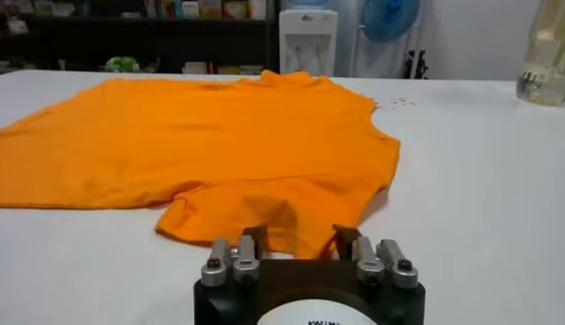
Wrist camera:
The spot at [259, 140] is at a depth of 0.38 m.
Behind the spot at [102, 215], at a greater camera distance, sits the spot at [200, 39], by 1.67 m.
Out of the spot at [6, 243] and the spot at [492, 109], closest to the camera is the spot at [6, 243].
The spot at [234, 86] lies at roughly 0.58 m from the camera.
